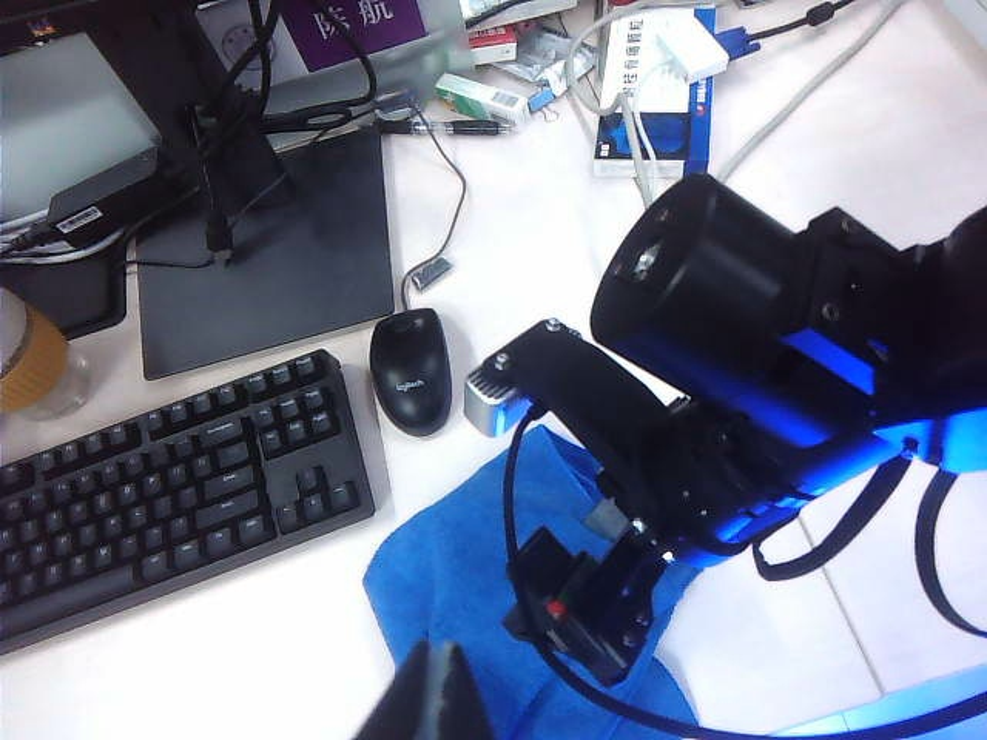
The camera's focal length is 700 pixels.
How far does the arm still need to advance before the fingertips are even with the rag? 10.9 inches.
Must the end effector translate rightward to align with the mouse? Nope.
